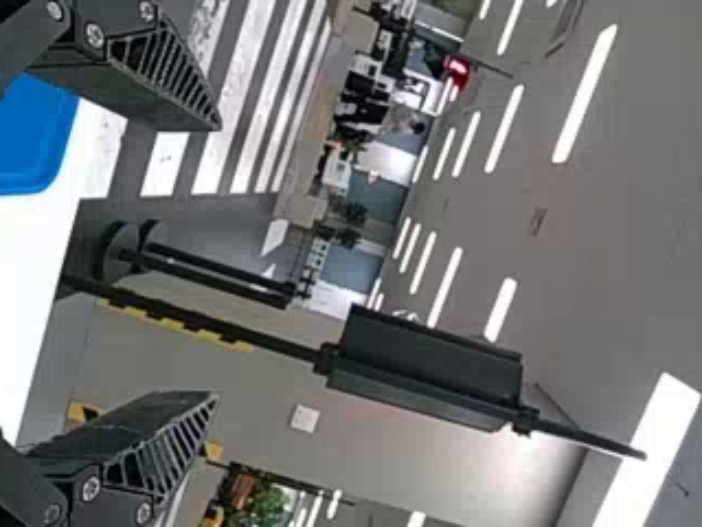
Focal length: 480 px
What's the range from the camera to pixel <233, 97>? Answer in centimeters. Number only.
332.1
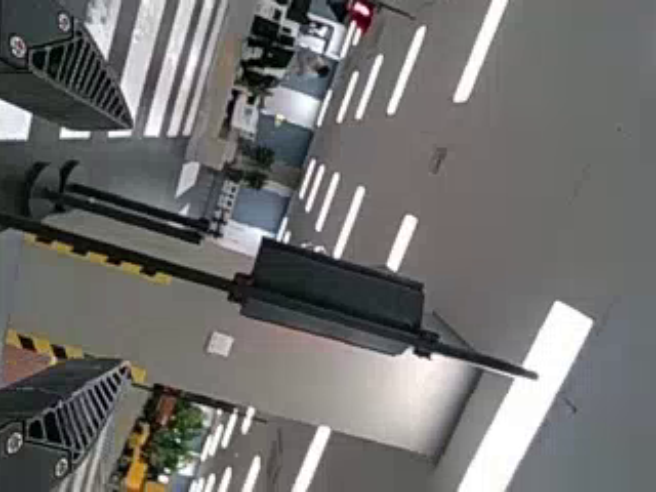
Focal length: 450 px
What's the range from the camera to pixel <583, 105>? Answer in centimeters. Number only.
260.3
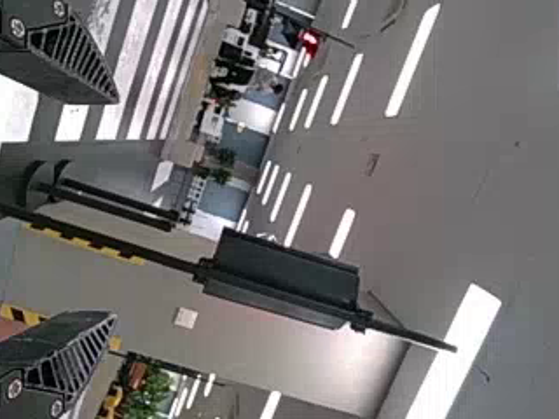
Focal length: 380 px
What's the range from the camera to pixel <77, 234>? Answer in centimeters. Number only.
155.5
